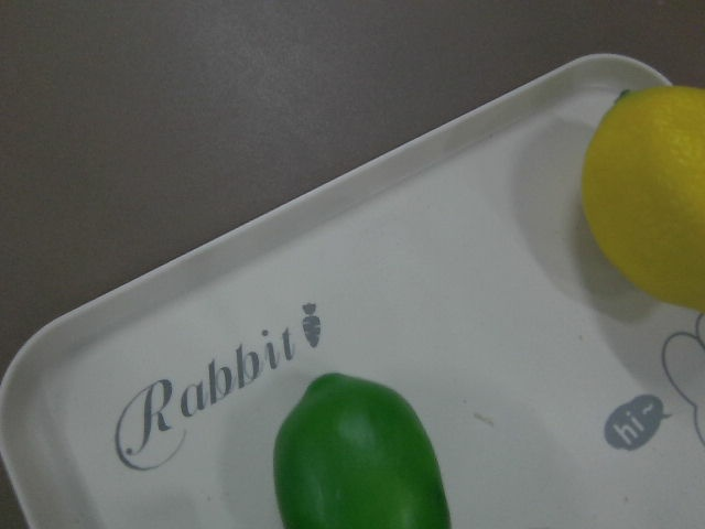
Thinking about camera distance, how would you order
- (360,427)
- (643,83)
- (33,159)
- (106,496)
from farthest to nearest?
1. (643,83)
2. (33,159)
3. (106,496)
4. (360,427)

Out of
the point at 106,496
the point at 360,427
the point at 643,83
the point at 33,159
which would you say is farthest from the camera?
the point at 643,83

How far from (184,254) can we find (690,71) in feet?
0.833

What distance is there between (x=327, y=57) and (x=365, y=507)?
190 millimetres

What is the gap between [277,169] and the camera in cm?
22.0

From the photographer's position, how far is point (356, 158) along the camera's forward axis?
0.224 meters

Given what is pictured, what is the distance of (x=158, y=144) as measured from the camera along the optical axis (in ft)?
0.719

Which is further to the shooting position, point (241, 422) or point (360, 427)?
point (241, 422)

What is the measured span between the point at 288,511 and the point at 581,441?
0.115 m

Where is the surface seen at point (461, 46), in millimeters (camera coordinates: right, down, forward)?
(52, -105, 244)

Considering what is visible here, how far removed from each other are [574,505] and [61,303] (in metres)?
0.208

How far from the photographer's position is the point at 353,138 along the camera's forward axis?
8.92 inches

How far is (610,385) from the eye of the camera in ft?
0.664

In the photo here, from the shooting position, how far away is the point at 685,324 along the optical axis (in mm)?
212

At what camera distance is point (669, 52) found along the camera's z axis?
0.828ft

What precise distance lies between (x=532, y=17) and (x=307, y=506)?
0.793ft

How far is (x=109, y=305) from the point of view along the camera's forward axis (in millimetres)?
188

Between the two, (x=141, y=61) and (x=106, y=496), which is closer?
(x=106, y=496)

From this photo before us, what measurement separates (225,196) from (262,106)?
46mm

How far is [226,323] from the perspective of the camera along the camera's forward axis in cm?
19.9

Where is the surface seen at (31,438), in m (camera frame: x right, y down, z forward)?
(-0.112, 0.059, 0.178)

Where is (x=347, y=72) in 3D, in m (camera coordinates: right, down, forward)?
(-0.003, -0.090, 0.236)

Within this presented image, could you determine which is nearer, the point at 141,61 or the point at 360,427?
the point at 360,427
